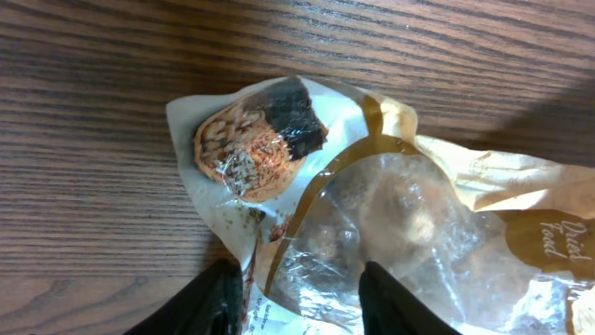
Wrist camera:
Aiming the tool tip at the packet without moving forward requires 0.9 cm to the right and 2.8 cm up.
